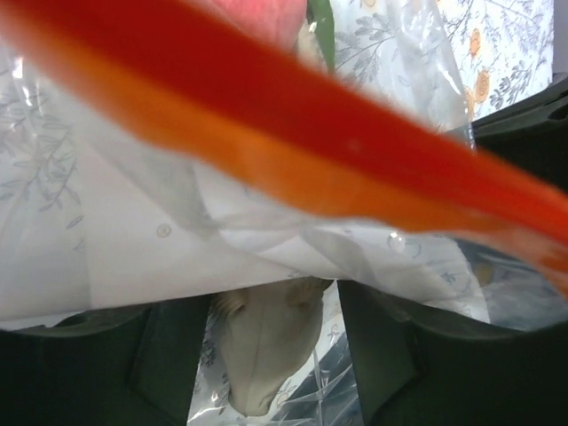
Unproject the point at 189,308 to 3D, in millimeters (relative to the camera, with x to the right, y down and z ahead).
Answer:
(-27, 28, 106)

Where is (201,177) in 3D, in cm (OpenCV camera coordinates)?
(-2.9, -1.4, 13.1)

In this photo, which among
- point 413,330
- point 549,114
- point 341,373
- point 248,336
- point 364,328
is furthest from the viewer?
point 341,373

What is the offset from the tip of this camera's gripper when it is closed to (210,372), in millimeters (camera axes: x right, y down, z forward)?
(-30, 56, 14)

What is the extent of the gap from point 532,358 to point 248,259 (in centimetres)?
10.5

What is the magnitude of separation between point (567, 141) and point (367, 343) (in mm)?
103

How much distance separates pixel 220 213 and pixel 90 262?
0.160ft

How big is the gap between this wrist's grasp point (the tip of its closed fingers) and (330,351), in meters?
0.104

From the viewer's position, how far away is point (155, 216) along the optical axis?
0.431 ft

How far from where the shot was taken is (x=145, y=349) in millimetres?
72

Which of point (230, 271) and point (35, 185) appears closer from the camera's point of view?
point (35, 185)

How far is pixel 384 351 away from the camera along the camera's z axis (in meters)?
0.080

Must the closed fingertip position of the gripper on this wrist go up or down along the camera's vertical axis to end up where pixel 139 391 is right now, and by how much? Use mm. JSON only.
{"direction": "down", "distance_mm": 17}

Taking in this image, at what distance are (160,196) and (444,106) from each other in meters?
0.228

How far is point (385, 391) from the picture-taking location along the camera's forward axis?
79 millimetres

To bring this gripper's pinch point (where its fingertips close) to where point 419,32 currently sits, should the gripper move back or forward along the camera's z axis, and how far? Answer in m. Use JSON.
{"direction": "forward", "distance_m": 0.077}

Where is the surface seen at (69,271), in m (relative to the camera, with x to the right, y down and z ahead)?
(-0.071, 0.019, 0.119)

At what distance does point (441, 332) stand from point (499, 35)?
343 mm

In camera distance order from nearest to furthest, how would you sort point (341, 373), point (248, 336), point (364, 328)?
point (364, 328), point (248, 336), point (341, 373)

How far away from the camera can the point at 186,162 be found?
0.425 ft

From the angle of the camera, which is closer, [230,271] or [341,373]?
[230,271]

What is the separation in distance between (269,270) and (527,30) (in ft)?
1.261

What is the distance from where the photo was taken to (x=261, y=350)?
0.517 feet

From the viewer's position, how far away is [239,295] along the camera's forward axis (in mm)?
152

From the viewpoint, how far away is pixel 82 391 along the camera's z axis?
0.055 metres

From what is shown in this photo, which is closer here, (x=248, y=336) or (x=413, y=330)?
(x=413, y=330)

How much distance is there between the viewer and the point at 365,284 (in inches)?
4.14
